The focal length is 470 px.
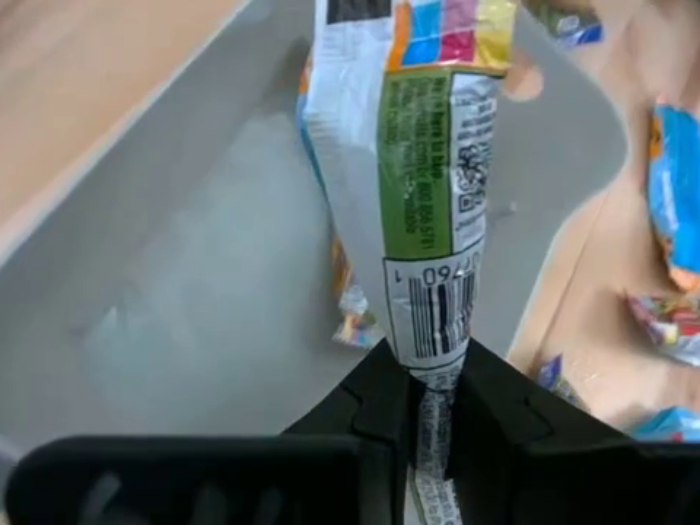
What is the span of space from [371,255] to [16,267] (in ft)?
0.258

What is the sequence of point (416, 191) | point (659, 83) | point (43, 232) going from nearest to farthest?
1. point (416, 191)
2. point (43, 232)
3. point (659, 83)

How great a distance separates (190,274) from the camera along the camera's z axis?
19.1 cm

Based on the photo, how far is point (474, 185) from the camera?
0.221 feet

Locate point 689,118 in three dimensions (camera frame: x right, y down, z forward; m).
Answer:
(0.231, -0.098, 0.304)

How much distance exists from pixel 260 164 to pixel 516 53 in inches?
4.56

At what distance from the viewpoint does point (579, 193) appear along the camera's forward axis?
190 millimetres

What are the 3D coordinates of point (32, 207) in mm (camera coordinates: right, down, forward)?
(-114, -20, 177)

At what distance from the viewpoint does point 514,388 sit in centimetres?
7.1

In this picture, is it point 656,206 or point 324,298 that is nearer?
point 324,298

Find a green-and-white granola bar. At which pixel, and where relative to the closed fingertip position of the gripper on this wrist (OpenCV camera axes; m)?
(433, 174), offset (-0.006, -0.033, -0.042)

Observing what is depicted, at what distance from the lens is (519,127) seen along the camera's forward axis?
0.208m

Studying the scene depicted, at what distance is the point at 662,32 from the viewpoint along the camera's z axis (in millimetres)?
342

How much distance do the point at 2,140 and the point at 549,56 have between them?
0.205 metres

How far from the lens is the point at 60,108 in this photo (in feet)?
0.615

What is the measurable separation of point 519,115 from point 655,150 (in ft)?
0.536

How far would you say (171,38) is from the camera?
0.682 ft

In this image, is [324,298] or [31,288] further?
[324,298]
